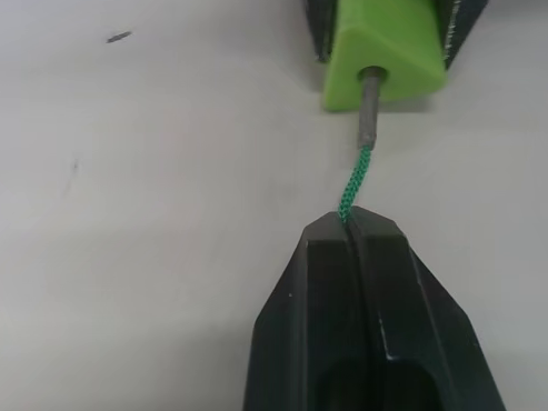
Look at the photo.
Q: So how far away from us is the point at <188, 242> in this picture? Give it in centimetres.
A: 10.5 cm.
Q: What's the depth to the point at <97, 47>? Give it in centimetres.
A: 13.7 cm.
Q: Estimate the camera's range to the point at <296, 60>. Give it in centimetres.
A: 12.6 cm.
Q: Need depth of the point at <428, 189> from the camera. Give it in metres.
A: 0.105 m.
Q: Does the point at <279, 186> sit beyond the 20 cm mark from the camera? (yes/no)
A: No.
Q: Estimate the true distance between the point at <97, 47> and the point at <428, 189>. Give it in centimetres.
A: 10.8 cm.
